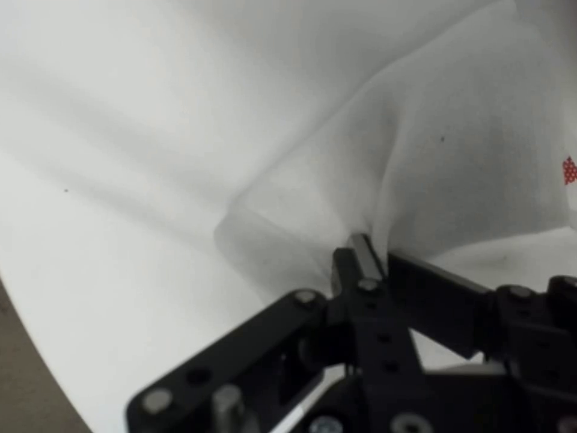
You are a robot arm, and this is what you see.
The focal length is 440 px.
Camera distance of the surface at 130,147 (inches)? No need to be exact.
approximately 8 inches

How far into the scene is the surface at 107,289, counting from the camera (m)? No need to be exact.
approximately 0.22 meters

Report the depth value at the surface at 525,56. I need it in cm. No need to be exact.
approximately 16 centimeters

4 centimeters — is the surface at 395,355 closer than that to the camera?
no

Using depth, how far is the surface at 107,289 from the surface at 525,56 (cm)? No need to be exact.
approximately 20 centimeters

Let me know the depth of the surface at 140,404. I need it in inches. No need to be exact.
approximately 3 inches

